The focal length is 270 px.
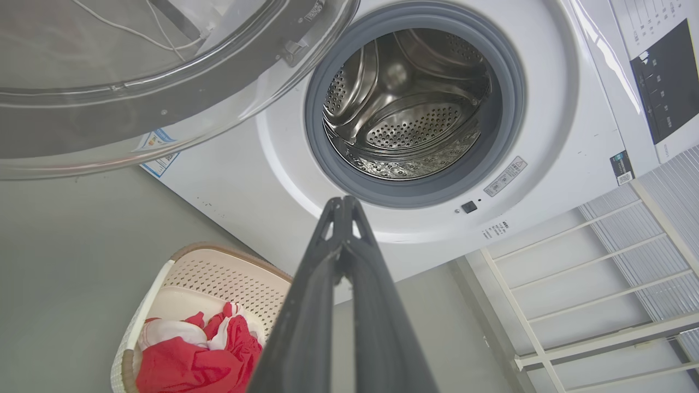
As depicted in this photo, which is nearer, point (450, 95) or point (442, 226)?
point (442, 226)

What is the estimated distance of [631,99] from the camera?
36.1 cm

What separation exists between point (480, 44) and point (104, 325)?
0.693 metres

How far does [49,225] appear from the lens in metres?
0.404

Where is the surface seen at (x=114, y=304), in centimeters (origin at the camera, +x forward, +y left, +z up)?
(41.8, 37.9, -18.9)

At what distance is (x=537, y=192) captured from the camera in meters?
0.454

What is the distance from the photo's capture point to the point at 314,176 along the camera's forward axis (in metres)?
0.516

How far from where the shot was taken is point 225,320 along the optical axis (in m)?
0.471

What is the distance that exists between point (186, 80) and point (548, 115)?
0.482 m

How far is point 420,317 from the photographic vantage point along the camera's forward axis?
3.578ft

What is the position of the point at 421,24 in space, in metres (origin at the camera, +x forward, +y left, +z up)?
(0.353, -0.097, 0.218)

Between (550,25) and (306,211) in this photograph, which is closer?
(550,25)

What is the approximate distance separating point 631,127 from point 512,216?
0.216 meters

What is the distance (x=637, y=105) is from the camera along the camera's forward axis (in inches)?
14.38

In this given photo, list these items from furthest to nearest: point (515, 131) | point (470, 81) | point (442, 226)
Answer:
point (470, 81)
point (442, 226)
point (515, 131)

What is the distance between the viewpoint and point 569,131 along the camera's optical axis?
0.394 metres

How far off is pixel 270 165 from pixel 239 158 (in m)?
0.059

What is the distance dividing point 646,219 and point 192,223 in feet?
6.738

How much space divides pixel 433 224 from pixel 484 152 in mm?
170

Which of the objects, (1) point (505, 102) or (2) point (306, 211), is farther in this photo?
(2) point (306, 211)

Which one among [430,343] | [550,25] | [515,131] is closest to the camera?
[550,25]

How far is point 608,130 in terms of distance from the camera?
38.7cm

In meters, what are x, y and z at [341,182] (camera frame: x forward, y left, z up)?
(0.513, 0.013, 0.011)
